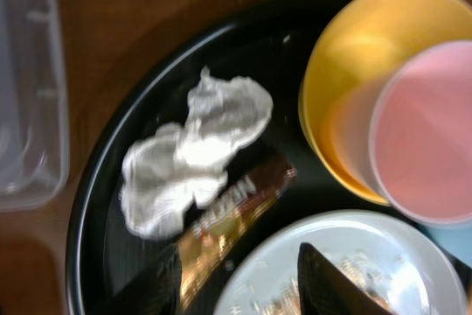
In this image, should the gripper shift left or right to widen the gap between itself and the crumpled white napkin at pixel [197, 150]?
A) right B) left
=> A)
With the crumpled white napkin at pixel [197, 150] as the fixed target, is the gold-brown wrapper at pixel [233, 214] moved down or up in the image?
A) down B) up
=> B)
